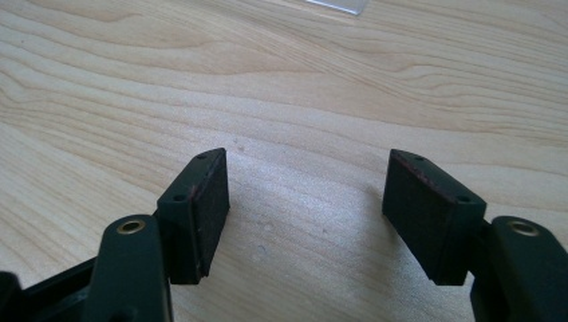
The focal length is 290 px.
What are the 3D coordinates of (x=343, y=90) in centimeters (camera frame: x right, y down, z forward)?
(2.8, -3.3, 13.6)

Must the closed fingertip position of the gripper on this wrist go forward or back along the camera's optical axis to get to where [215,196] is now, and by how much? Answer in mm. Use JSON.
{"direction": "back", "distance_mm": 32}

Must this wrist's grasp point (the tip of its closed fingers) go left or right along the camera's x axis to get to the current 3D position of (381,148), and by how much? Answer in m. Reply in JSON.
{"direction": "right", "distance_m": 0.032}

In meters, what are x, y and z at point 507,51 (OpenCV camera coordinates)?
(0.116, -0.056, 0.149)

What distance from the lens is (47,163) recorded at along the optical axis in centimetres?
11.7

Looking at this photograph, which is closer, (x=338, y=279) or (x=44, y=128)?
(x=338, y=279)

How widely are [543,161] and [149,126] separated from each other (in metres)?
0.166

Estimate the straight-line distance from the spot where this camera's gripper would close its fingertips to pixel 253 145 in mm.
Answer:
26

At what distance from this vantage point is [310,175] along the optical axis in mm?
115

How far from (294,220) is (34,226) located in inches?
3.72

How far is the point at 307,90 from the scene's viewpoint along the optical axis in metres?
0.136

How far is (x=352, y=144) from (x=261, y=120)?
0.040 metres

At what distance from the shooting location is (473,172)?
11.6 cm

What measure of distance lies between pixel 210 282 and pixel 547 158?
14.1 centimetres

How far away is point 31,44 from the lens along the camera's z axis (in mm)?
149

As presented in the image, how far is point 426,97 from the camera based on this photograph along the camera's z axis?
13.5 centimetres

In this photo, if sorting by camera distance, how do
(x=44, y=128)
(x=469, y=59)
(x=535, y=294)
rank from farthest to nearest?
1. (x=469, y=59)
2. (x=44, y=128)
3. (x=535, y=294)

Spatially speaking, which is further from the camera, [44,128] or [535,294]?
[44,128]

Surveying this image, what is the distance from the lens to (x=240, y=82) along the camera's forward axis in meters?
0.138

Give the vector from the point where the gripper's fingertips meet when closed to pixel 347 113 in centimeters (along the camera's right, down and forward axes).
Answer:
(2.0, -2.8, 1.7)

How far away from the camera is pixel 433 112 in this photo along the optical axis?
13.0 centimetres

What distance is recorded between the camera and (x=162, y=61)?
0.474 feet

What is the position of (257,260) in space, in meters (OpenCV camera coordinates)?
(-0.009, 0.034, 0.100)

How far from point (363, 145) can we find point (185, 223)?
82 millimetres

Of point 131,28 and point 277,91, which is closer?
point 277,91

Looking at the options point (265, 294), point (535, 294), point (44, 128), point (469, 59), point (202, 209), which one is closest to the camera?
point (535, 294)

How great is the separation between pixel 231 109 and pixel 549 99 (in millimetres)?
147
